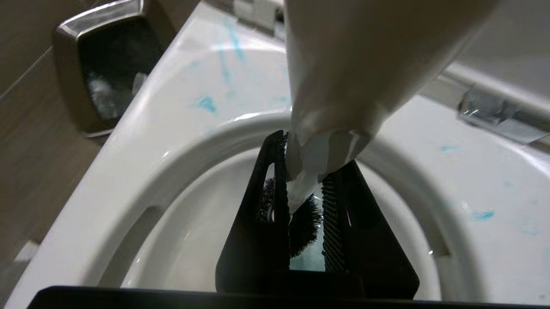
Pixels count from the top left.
From the camera, how far is the spot at pixel (47, 256)? A rough figure will do. Spell it out. eight inches
camera to the spot at pixel (135, 123) distance pls
A rough figure will do. Spell it out. nine inches
The spot at pixel (410, 191) is it farther from camera than the spot at pixel (87, 236)? Reply YES or NO. YES
depth from camera for the spot at pixel (120, 166)
A rough figure will do. Spell it out. nine inches
Hey, which is nearer the camera, the spot at pixel (527, 228) or the spot at pixel (335, 158)? the spot at pixel (335, 158)
Determine the distance from the spot at pixel (335, 158) to the spot at pixel (120, 166). A rough figure will do. Spell it out. eight inches
